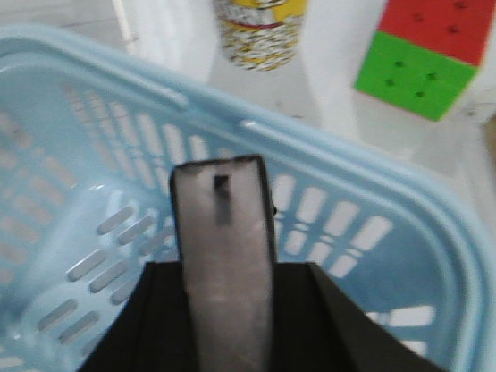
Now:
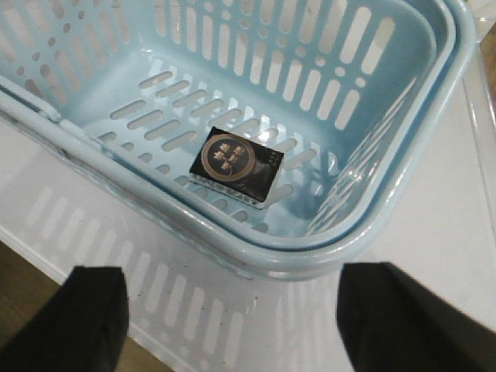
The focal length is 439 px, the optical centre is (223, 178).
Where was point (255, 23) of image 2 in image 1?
hidden
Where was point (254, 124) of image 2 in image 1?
hidden
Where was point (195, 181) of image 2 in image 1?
hidden
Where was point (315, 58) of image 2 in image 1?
[296, 223]
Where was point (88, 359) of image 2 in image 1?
on the gripper
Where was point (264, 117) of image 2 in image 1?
hidden
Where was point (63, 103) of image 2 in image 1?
[7, 282]
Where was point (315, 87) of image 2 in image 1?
[299, 241]
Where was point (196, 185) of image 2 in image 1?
hidden
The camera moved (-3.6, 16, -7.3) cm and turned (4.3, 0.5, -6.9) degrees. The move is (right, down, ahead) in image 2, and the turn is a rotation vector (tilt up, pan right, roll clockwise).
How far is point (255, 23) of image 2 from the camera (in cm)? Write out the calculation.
In image 1: hidden, so can't triangulate
Depth by eye ≈ 38.1 cm
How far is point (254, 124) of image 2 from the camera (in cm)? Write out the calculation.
In image 1: hidden, so can't triangulate
Depth by eye ≈ 44.7 cm
